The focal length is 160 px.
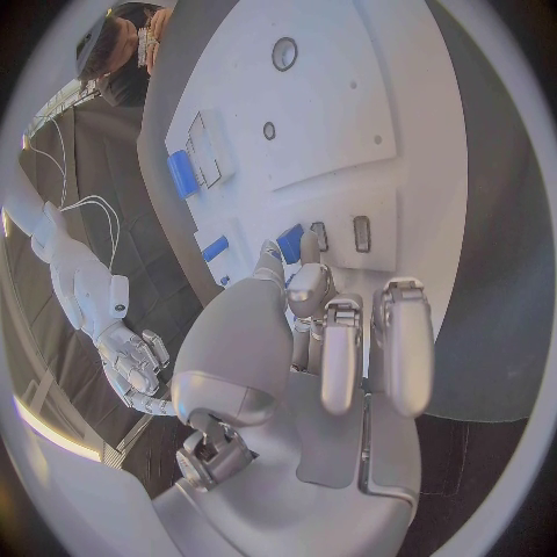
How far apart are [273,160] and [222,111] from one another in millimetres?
82

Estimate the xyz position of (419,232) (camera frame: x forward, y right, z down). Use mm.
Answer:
(85, 98, -27)

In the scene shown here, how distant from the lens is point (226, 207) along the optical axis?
0.655ft

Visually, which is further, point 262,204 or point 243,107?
point 262,204

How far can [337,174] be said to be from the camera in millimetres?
103

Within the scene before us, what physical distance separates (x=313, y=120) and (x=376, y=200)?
0.061 meters

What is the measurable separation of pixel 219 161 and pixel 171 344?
1.273 metres

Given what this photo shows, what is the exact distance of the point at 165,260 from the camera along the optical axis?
90.2 cm

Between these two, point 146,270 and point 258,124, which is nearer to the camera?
point 258,124

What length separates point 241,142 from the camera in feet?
0.431

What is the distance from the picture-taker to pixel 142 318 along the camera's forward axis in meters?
0.794

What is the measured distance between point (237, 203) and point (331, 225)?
0.121 metres

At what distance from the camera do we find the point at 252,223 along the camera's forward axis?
0.605 ft

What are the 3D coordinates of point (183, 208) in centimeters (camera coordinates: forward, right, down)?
(31.5, -22.8, -13.7)

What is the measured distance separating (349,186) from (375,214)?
0.024 metres

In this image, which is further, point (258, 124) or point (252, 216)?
point (252, 216)

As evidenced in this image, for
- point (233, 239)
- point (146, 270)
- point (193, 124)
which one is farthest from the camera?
point (146, 270)

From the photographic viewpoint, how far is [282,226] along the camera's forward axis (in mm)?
156

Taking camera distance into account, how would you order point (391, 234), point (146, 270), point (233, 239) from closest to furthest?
point (391, 234) → point (233, 239) → point (146, 270)

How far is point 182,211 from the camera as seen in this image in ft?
1.077

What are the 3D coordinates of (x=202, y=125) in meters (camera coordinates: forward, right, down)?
(0.127, -0.085, -0.134)

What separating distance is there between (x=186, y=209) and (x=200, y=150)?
0.656 feet

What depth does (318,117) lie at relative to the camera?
0.083m
